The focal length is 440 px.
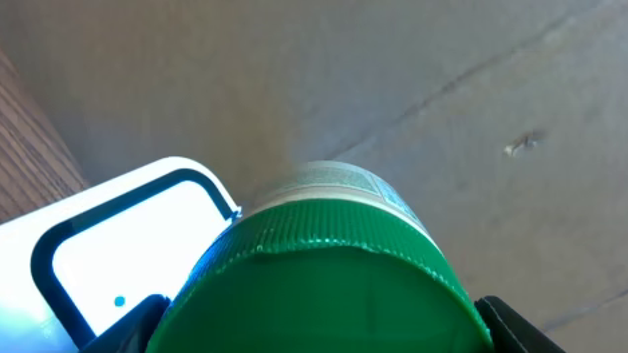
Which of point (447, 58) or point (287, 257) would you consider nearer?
point (287, 257)

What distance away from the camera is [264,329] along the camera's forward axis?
0.076 meters

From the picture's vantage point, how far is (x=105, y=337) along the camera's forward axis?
7.5cm

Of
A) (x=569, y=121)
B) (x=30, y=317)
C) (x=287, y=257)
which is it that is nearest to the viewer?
(x=287, y=257)

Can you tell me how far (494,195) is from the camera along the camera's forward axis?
224mm

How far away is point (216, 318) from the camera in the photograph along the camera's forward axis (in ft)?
0.245

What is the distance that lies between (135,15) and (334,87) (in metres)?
0.124

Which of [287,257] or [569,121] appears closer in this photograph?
[287,257]

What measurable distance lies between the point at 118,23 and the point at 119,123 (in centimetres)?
5.9

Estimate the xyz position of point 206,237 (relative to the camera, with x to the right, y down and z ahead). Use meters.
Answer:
(-0.045, 0.026, 0.188)

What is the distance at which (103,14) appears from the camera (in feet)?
0.846

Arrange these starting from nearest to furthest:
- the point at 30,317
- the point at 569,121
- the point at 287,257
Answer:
the point at 287,257 < the point at 30,317 < the point at 569,121

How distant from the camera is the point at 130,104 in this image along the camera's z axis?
26.4 cm

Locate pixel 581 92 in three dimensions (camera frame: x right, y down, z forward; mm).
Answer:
(132, -41, 205)

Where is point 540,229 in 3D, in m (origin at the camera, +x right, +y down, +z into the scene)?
(0.119, 0.028, 0.222)

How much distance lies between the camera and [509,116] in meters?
0.215

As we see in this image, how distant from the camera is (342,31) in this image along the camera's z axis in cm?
22.7

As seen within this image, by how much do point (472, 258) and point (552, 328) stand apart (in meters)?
0.058

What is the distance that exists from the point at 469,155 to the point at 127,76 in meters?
0.201

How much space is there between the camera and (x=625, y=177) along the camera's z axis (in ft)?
0.681

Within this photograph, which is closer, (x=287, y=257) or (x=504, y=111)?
(x=287, y=257)

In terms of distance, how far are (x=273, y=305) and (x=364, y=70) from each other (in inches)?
6.90

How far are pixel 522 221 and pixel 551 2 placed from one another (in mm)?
111
